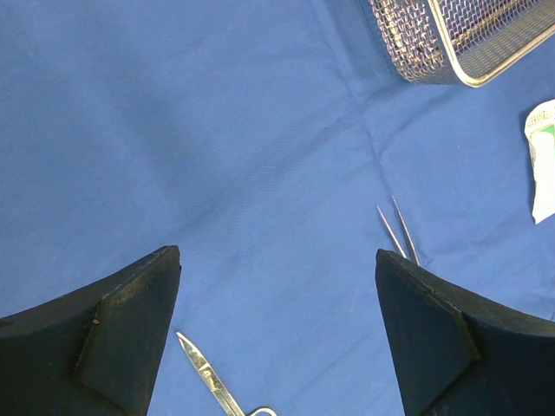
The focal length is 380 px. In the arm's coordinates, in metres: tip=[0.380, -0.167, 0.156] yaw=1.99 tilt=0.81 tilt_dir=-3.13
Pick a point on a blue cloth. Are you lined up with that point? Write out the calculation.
Blue cloth: pixel (212, 127)
Where the gripper would land if lowered straight down: (207, 210)
Gap right in the picture ~ 0.005 m
Gap up in the picture ~ 0.059 m
Picture right, in the arm's axes = (cos(yaw), sin(yaw)) = (cos(1.99), sin(1.99)) = (-0.407, 0.913)
Picture up, in the arm's axes = (-sin(yaw), cos(yaw)) = (-0.913, -0.407)
Move = gap right * picture right + gap up * picture up = 0.005 * (-0.407, 0.913) + 0.059 * (-0.913, -0.407) = (-0.056, -0.019) m
Target = tip + move = (0.380, -0.167) + (-0.056, -0.019) = (0.324, -0.186) m
Length of the move = sqrt((-0.056)**2 + (-0.019)**2) = 0.059 m
Lined up (within 0.02 m)? 0.059 >= 0.02, so no
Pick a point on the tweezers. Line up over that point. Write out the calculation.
Tweezers: pixel (408, 244)
Where the gripper would land if lowered straight down: (207, 210)
Gap right in the picture ~ 0.189 m
Gap up in the picture ~ -0.041 m
Picture right, in the arm's axes = (cos(yaw), sin(yaw)) = (cos(1.99), sin(1.99)) = (-0.407, 0.913)
Picture up, in the arm's axes = (-sin(yaw), cos(yaw)) = (-0.913, -0.407)
Move = gap right * picture right + gap up * picture up = 0.189 * (-0.407, 0.913) + (-0.041) * (-0.913, -0.407) = (-0.039, 0.189) m
Target = tip + move = (0.380, -0.167) + (-0.039, 0.189) = (0.341, 0.022) m
Length of the move = sqrt((-0.039)**2 + 0.189**2) = 0.193 m
Lined up before the move (within 0.02 m)? 0.193 >= 0.02, so no
